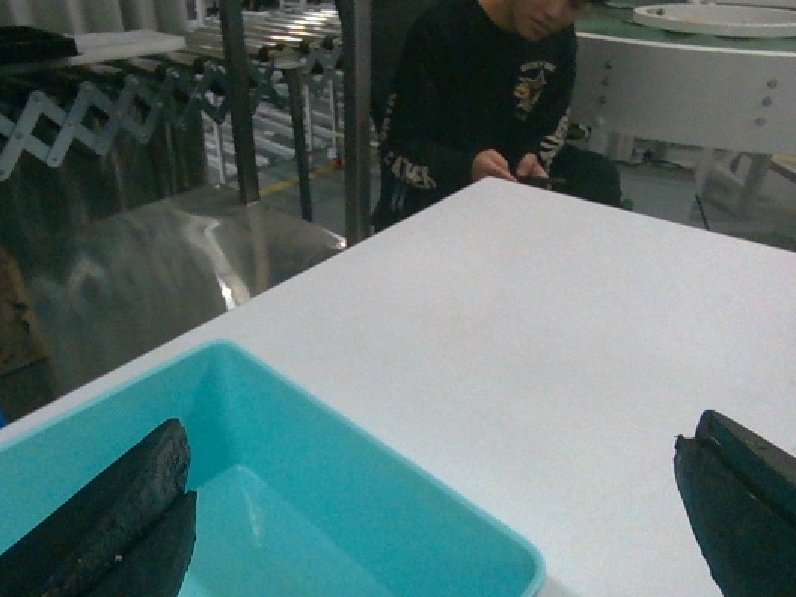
Prompt: If the gripper moves 8.1 cm in the direction it points, is it still short of the large light turquoise plastic tub, or not? Write 1 for yes and 0 for no.
Response: 1

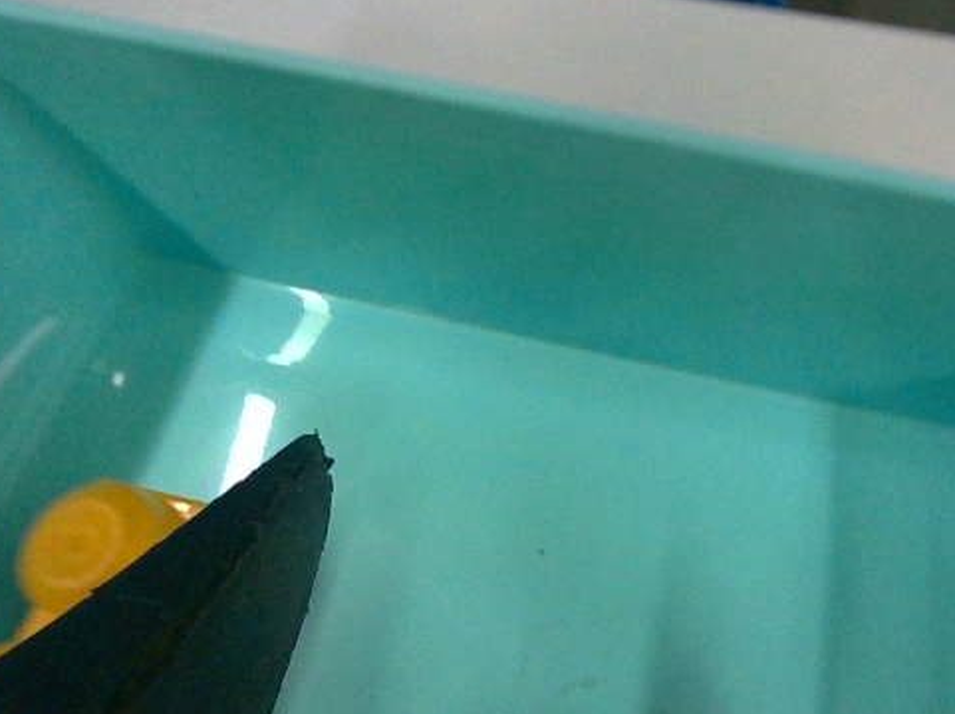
Prompt: If the gripper moves 23 cm in the direction it points, is it still short of the large light turquoise plastic tub, or not? Write 1 for yes and 0 for no.
Response: 0

